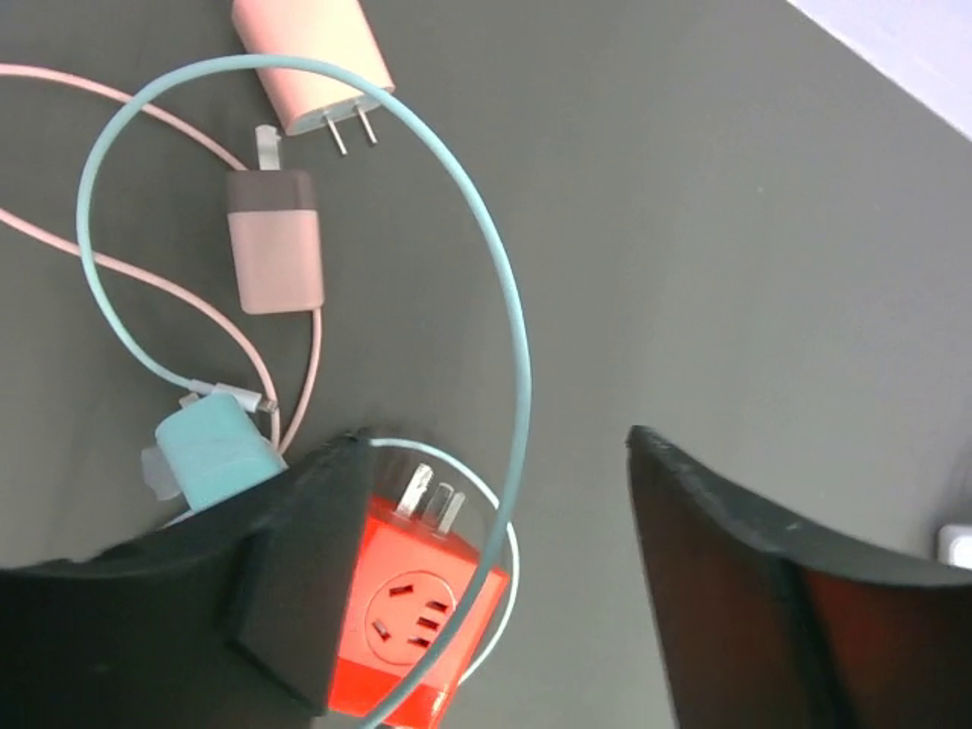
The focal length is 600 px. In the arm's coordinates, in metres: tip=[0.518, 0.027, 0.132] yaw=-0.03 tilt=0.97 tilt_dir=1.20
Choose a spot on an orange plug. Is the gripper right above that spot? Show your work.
Orange plug: pixel (413, 570)
Where the gripper would land: (386, 417)
Offset right in the picture ≈ -0.007 m (as if seen from straight overhead; perspective puts the point's pixel right of the landing spot)
Offset up in the picture ≈ -0.045 m
Picture right, in the arm's axes = (cos(yaw), sin(yaw)) = (cos(-0.03), sin(-0.03)) = (1.000, -0.030)
Picture up, in the arm's axes = (-sin(yaw), cos(yaw)) = (0.030, 1.000)
Move = offset right · picture right + offset up · picture up = -0.007 · (1.000, -0.030) + (-0.045) · (0.030, 1.000) = (-0.008, -0.045) m
New position = tip + move = (0.518, 0.027) + (-0.008, -0.045) = (0.510, -0.018) m
Distance to move = √((-0.008)² + (-0.045)²) = 0.046 m
Lined up (within 0.02 m)? 0.046 ≥ 0.02, so no
